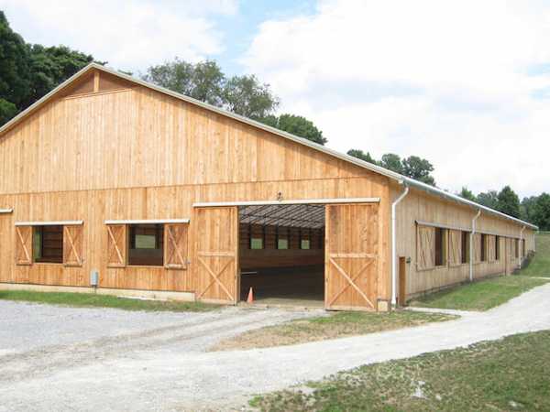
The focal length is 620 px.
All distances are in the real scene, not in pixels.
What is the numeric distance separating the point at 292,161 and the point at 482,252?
52.1 ft

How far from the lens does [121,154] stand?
65.6ft

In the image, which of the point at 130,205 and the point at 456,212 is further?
the point at 456,212

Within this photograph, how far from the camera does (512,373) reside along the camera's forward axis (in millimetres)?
9141

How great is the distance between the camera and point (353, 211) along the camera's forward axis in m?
16.1

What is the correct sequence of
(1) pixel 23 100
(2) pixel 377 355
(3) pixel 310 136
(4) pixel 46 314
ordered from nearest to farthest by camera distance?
(2) pixel 377 355, (4) pixel 46 314, (1) pixel 23 100, (3) pixel 310 136

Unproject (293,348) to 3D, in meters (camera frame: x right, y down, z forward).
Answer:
(0.33, 2.54, 10.95)

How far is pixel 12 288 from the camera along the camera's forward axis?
21.8 meters

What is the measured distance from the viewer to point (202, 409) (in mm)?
7000

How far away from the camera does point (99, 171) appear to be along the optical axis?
20.4 m

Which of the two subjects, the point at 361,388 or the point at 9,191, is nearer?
the point at 361,388

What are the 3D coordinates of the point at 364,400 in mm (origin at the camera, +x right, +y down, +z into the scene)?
(1100, 2398, 7578)

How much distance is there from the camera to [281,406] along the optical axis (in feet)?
23.6

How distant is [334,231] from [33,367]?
881 centimetres

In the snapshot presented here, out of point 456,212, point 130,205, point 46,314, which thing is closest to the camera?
point 46,314

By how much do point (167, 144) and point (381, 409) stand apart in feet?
44.1

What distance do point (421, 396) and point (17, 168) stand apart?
1829 centimetres

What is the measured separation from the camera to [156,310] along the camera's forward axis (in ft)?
55.2

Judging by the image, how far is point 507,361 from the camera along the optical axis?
382 inches

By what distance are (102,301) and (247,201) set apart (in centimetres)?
535

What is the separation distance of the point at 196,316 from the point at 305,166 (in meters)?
4.97

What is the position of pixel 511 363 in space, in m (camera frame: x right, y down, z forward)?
(3.67, 2.46, 9.57)

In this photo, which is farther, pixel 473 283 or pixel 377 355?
pixel 473 283
